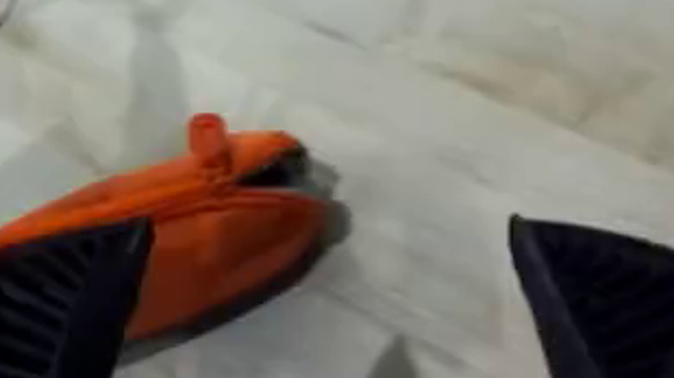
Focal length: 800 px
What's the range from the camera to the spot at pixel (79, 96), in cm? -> 48.5 cm.
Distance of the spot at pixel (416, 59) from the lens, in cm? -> Roughly 44.2 cm from the viewpoint.
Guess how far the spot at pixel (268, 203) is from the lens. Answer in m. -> I'd say 0.358 m.
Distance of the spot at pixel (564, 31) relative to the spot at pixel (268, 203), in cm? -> ~19.2 cm
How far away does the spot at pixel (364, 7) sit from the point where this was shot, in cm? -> About 45.9 cm from the camera.
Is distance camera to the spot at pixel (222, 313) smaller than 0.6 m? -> yes
